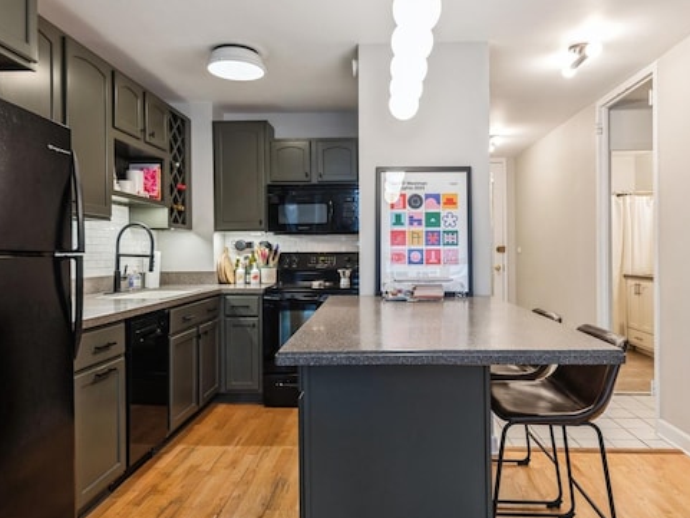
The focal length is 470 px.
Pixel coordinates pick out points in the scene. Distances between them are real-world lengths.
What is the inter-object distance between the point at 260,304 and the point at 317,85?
1.70 m

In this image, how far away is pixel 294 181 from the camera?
3.88m

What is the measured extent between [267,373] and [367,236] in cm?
146

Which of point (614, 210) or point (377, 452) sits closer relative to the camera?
point (377, 452)

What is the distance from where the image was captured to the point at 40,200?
1690mm

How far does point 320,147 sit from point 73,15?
190cm

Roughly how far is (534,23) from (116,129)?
2.46m

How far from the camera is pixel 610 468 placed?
7.98ft

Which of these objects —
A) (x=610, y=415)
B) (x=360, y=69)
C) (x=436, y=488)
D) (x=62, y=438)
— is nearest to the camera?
(x=436, y=488)

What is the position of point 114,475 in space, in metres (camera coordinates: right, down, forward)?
(-1.08, 1.02, 2.27)

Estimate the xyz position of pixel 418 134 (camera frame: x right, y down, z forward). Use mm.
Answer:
(435, -739, 2746)

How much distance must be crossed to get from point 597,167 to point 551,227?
125 cm

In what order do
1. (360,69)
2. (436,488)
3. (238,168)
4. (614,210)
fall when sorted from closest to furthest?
(436,488) → (360,69) → (238,168) → (614,210)

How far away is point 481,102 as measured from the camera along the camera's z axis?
271 centimetres

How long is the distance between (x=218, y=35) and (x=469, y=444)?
246cm

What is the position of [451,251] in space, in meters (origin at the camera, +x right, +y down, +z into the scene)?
(0.62, -0.04, 2.69)

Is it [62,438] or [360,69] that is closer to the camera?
[62,438]

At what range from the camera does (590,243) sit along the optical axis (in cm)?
387

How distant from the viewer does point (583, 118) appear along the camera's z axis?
4041mm

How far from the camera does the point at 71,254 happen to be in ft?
6.14

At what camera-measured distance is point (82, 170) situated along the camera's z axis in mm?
2485

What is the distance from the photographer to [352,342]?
127cm

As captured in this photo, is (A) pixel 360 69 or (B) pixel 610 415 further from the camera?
(B) pixel 610 415
